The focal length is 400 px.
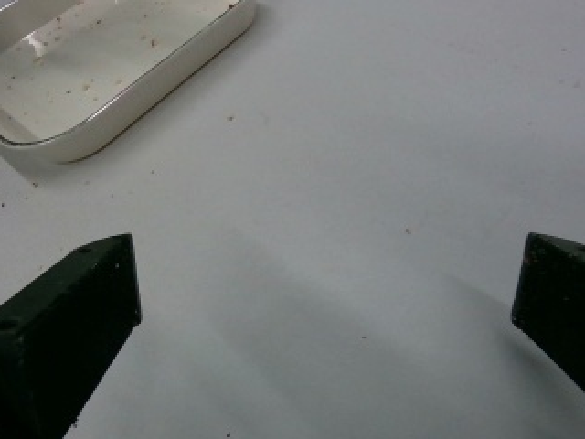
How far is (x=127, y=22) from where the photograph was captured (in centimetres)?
22.9

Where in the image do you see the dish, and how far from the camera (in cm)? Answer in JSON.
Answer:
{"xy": [86, 83], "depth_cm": 20.2}

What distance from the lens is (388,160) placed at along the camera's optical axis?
0.142 m

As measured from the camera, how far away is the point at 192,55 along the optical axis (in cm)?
18.2

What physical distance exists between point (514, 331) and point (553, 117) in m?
0.082

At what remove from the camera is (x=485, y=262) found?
11.4cm

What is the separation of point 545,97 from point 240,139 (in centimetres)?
11.5

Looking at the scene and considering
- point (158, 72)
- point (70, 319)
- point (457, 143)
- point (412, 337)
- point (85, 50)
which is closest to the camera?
point (70, 319)

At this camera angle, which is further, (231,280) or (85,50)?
(85,50)

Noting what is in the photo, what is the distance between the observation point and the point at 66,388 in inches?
2.54

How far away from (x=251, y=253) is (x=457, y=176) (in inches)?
2.88

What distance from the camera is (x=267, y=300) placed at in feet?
0.393

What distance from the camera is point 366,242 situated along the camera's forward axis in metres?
0.125

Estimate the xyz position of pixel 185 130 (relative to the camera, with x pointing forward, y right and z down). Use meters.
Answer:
(0.171, -0.046, -0.038)

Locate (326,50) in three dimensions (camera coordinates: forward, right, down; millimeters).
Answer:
(185, 16, -79)

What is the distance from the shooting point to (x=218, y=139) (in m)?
0.164

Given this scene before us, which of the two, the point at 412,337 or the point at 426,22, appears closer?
the point at 412,337

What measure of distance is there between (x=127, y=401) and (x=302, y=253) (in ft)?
0.217
